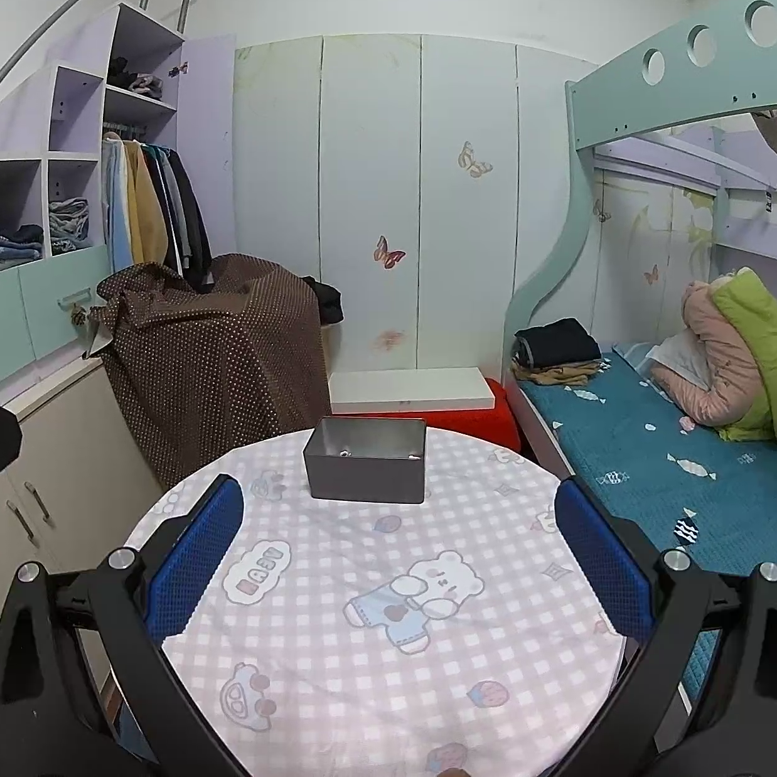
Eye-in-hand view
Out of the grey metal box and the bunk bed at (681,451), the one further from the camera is the bunk bed.
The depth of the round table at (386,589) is 33.1 centimetres.
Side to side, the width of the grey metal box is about 13.9 centimetres.
